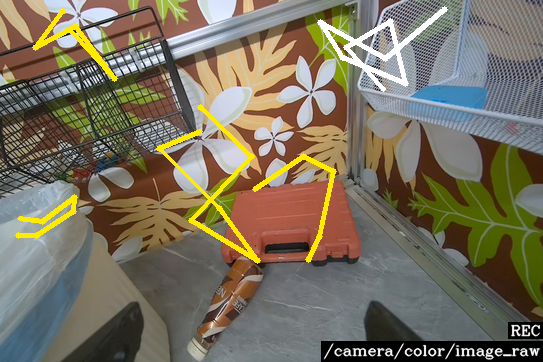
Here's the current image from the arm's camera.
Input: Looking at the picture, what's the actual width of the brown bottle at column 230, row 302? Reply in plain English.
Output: 5.1 cm
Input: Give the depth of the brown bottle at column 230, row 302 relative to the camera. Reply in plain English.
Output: That's 36.8 cm.
